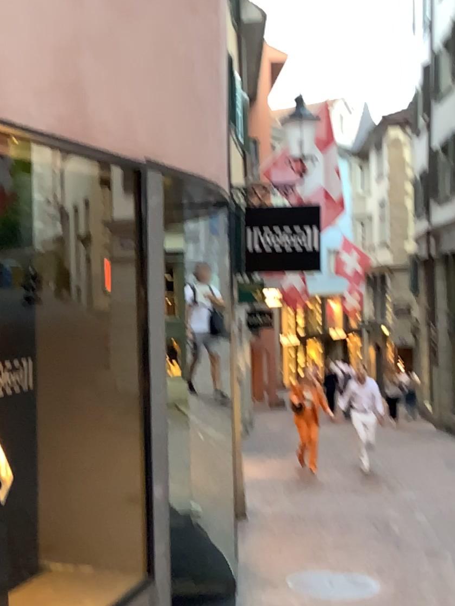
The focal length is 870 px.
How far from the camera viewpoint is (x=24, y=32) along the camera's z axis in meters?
2.86

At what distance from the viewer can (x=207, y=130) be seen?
4.44 m

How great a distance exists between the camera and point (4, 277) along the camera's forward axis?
380cm

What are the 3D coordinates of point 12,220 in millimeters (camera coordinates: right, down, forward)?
(-961, -369, 3827)

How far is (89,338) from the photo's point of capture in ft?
12.5

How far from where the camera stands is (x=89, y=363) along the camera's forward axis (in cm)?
381

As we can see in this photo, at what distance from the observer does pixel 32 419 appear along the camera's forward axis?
155 inches

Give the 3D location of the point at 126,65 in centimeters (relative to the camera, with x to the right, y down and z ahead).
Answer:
(-43, -101, 365)

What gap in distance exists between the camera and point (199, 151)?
432 centimetres

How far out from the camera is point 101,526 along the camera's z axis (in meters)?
3.82

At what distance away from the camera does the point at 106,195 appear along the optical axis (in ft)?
12.4
